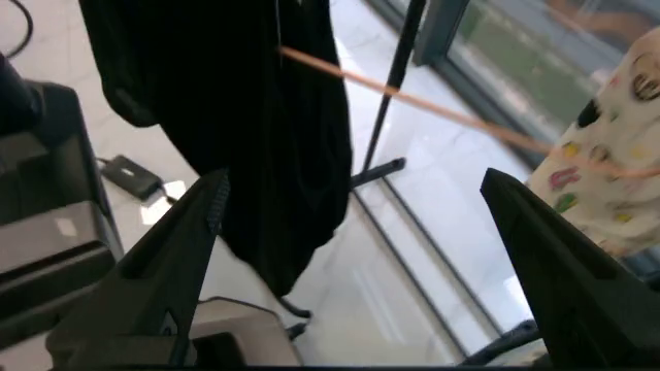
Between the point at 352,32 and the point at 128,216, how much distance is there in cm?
152.0

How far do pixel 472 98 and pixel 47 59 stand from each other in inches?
80.66

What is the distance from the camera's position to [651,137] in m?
0.40

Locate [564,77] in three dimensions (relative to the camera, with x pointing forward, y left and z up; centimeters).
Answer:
(128.3, -92.3, 41.9)

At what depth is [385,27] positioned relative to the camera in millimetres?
2003

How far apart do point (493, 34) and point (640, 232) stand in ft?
4.16

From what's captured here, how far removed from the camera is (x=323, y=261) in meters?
1.12

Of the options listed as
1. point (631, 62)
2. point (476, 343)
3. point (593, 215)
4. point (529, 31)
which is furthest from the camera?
point (529, 31)

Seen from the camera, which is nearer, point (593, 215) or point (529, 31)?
point (593, 215)

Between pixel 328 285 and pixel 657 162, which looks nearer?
pixel 657 162

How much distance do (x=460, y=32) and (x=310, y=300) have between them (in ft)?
4.85

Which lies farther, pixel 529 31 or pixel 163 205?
pixel 529 31

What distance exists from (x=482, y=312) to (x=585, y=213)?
625 mm

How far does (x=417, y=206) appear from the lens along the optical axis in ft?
4.20

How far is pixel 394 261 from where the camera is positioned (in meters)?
1.14

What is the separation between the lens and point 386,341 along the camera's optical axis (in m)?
0.99

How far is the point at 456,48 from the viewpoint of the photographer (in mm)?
1724

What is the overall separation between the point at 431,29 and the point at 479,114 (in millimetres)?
482

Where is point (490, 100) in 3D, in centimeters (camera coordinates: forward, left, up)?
(160.6, -78.8, 41.1)

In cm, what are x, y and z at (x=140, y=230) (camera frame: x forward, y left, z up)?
(111.4, 62.7, -15.1)

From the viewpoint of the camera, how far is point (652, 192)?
0.46 m

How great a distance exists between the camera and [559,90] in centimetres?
131.1

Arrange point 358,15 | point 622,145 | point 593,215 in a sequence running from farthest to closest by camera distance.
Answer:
1. point 358,15
2. point 593,215
3. point 622,145
